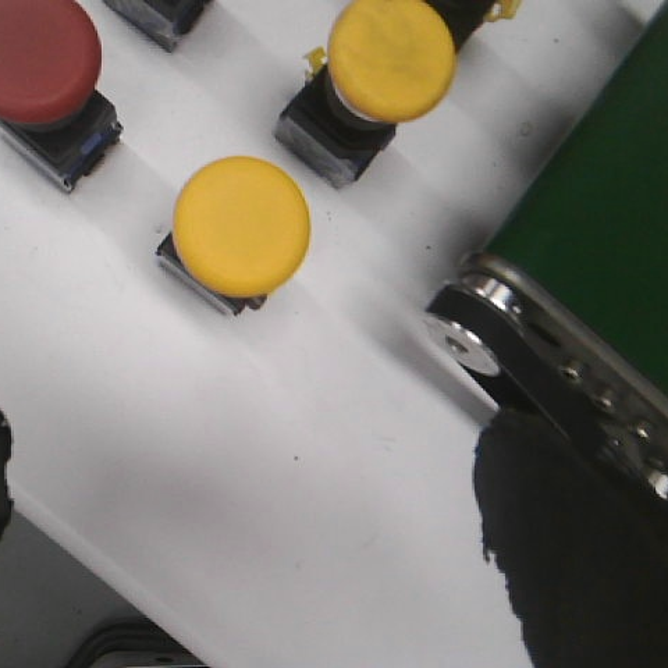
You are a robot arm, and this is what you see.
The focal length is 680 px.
Listing them right to left as the camera sees them, which should I name first, the yellow button located at (241, 230) or the red button located at (24, 54)? Answer: The yellow button
With x increasing to the right across the image, is the x-coordinate of the yellow button located at (241, 230) greater than that of the red button located at (24, 54)? Answer: Yes
